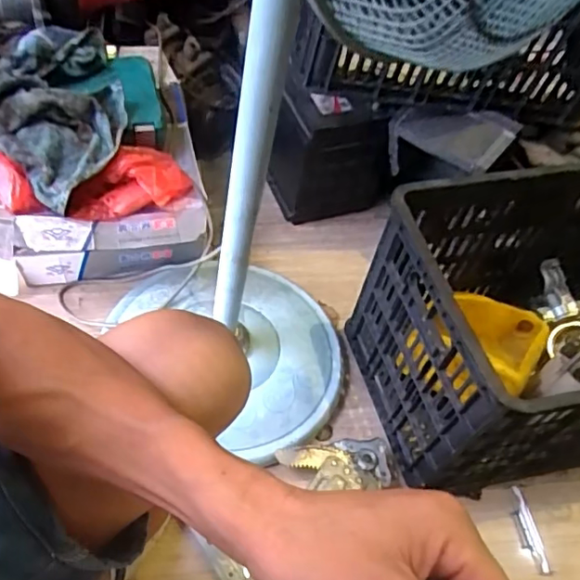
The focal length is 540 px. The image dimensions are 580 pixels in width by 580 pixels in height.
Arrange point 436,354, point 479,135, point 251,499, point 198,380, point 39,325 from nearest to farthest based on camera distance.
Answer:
point 251,499 < point 39,325 < point 198,380 < point 436,354 < point 479,135

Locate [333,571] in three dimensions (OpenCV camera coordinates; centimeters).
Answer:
(1.7, 11.0, 19.5)

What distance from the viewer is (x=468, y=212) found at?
32.53 inches

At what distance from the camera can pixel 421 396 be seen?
2.398 ft

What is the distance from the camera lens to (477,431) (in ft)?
2.060

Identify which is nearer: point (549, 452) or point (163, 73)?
point (549, 452)

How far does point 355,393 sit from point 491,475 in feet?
0.728

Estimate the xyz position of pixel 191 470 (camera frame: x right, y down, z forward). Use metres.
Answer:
(-0.046, 0.085, 0.237)

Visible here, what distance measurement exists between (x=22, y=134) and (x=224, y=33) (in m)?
0.479

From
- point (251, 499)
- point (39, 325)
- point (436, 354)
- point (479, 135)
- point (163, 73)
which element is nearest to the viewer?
point (251, 499)

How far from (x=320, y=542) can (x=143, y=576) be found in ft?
1.757

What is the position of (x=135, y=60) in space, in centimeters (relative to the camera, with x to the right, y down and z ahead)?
(-25.5, -34.5, 94.2)

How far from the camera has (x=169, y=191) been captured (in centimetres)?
87.1

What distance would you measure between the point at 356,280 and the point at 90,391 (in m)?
0.760

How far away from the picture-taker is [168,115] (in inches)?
38.97

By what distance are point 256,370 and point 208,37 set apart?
2.135 ft

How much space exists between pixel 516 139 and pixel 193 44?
546mm

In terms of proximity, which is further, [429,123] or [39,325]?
[429,123]

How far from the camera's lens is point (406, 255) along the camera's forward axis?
741mm

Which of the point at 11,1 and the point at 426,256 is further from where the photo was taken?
the point at 11,1

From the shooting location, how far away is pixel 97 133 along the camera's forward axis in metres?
0.849

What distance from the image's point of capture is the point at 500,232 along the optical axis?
879 mm

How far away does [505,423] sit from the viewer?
60.1 centimetres
